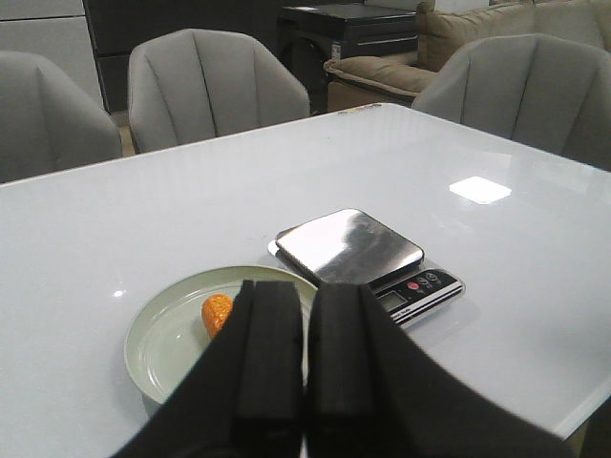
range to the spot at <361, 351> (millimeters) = 90
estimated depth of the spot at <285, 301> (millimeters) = 104
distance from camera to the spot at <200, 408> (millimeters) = 69
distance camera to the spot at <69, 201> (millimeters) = 732
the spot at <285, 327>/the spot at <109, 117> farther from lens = spot at <109, 117>
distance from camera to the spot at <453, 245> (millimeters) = 624
